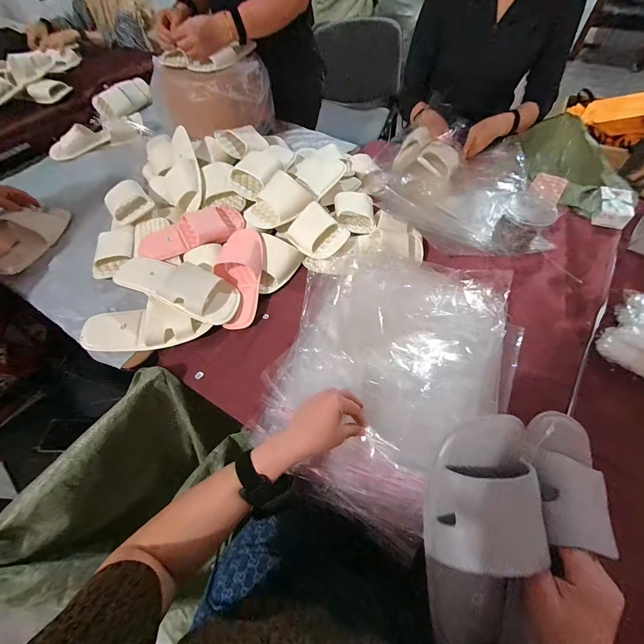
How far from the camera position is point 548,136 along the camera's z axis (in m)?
1.15

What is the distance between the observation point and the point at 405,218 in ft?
2.44

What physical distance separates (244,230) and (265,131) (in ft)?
1.72

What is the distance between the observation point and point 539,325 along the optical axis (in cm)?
61.4

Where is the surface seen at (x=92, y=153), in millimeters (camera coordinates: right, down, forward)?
(-840, -616, 1090)

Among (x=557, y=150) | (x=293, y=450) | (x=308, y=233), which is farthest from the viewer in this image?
(x=557, y=150)

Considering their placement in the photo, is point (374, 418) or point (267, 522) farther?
point (267, 522)

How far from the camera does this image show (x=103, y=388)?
0.90 m

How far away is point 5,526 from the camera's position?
0.48 meters

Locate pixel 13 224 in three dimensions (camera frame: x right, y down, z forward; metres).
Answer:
(-0.813, -0.256, 0.786)

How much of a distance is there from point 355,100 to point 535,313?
1886 mm

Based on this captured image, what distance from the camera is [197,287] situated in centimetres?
60.9

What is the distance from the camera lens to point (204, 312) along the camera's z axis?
0.61 metres

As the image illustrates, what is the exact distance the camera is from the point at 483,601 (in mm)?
316

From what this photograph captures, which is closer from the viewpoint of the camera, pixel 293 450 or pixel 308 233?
pixel 293 450

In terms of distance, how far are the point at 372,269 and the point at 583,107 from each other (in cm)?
180.1

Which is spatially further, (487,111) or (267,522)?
(487,111)

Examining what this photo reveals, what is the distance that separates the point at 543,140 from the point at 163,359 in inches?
60.22

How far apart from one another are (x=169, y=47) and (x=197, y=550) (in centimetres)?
127.1

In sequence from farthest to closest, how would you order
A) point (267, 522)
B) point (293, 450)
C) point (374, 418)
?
point (267, 522) → point (374, 418) → point (293, 450)

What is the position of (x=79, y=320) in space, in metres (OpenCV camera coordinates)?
(-0.538, -0.002, 0.662)

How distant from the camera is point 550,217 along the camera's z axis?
0.69 m

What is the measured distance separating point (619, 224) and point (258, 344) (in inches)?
36.60
